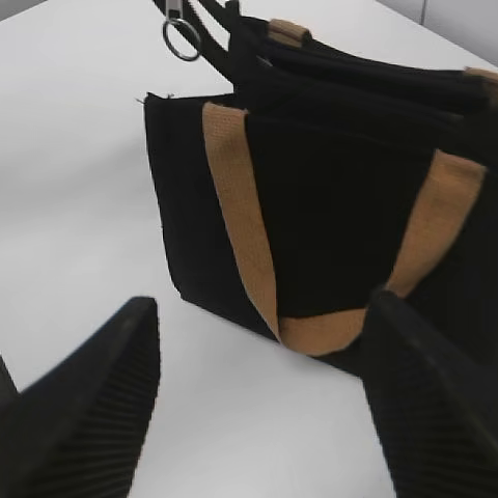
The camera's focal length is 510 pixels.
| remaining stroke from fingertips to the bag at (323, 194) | 15.6 cm |
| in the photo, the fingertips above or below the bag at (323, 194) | below |
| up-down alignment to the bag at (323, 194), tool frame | 2.2 cm down |
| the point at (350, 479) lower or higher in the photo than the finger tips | lower |
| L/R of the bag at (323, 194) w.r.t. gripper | right |
